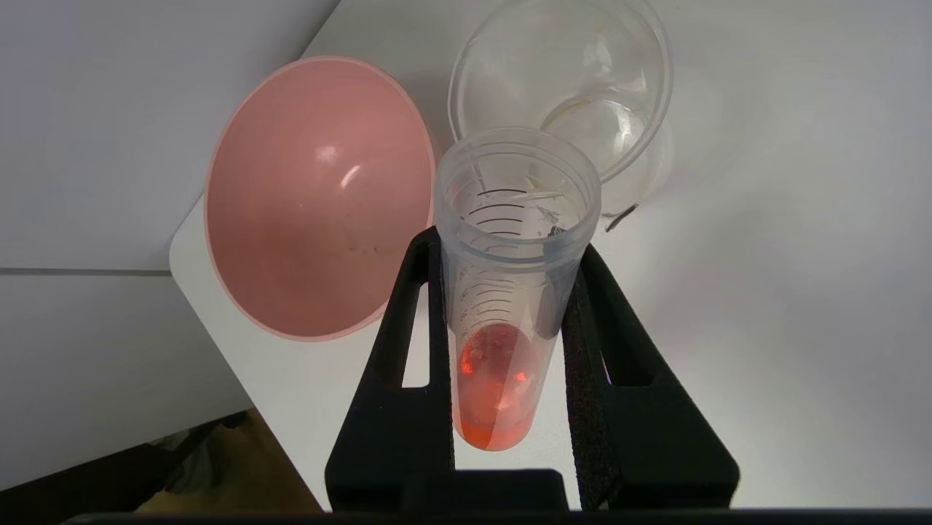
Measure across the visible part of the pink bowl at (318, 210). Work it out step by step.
True span ≈ 14.9 cm
Opposite edges: (250, 318), (384, 72)
Span in pixels = √((384 - 250)² + (318 - 72)²) = 280 px
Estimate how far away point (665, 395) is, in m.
0.075
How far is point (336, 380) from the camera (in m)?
0.328
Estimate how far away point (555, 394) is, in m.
0.271
